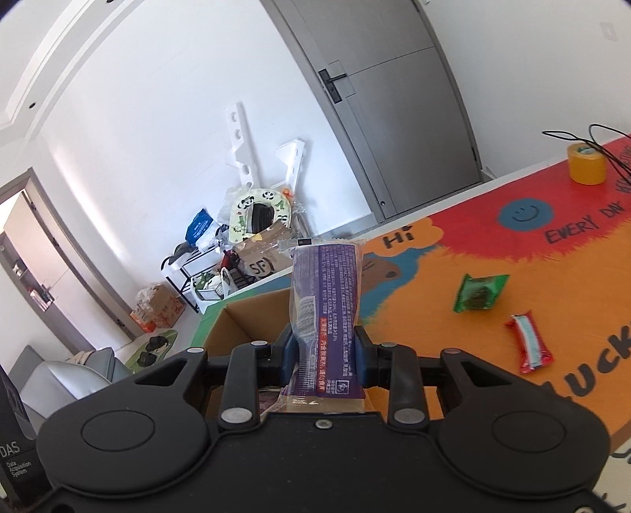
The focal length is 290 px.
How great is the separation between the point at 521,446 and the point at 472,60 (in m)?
1.70

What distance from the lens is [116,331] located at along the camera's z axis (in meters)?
2.40

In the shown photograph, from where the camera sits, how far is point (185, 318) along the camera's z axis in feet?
7.62

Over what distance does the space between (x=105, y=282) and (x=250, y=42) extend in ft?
7.76

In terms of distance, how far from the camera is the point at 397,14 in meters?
1.28

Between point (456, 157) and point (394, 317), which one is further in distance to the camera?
point (456, 157)

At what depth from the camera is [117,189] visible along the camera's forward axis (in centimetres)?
189.7

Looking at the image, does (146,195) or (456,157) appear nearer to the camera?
(456,157)

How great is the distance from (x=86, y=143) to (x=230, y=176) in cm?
135.5

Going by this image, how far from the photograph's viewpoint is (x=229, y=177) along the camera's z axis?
1886mm

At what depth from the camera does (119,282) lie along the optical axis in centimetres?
232.1

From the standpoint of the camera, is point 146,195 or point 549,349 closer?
point 549,349

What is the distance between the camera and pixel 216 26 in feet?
4.33

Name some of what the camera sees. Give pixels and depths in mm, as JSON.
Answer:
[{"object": "purple plastic-wrapped snack pack", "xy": [325, 312], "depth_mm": 136}]

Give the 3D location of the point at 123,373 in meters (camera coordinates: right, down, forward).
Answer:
(-1.116, 0.626, 1.275)

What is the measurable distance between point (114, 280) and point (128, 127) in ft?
4.71

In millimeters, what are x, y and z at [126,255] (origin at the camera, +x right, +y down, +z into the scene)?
(-1803, -43, 2248)

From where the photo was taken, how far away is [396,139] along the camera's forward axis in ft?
5.71
